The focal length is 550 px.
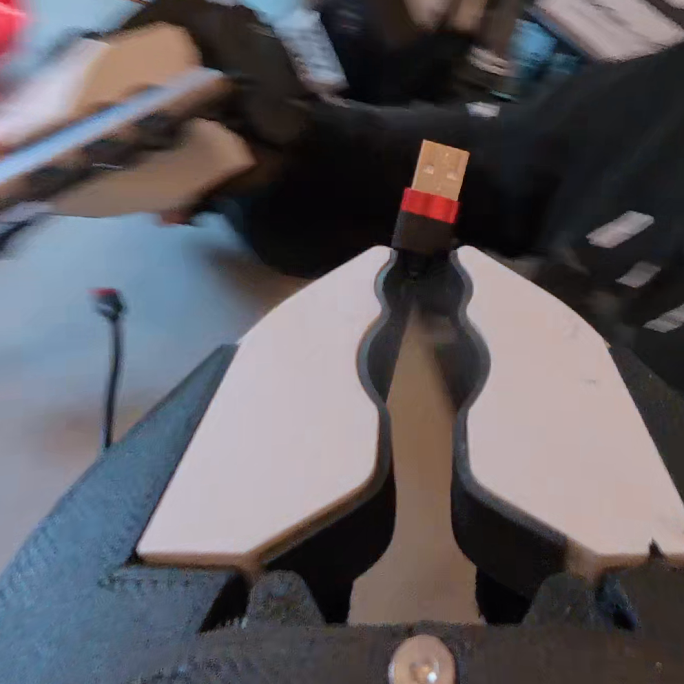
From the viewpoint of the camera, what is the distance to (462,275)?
4.41 inches

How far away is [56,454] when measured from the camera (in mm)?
271

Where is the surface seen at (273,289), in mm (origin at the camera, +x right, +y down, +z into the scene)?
(-43, -38, 388)

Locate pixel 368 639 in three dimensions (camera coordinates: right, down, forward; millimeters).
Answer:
(3, 28, 55)

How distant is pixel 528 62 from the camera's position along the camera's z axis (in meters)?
0.914

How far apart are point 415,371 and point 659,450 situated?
1.026ft

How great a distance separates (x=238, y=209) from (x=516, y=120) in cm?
23.5

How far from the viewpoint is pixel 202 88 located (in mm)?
224

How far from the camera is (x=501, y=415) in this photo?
8.0cm

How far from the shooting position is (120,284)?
1.126ft

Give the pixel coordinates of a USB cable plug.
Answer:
[434,186]

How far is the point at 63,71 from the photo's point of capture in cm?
21.9

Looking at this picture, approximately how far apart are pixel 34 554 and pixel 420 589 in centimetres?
24.9

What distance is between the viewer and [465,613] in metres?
0.287

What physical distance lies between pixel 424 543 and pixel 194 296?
198 mm
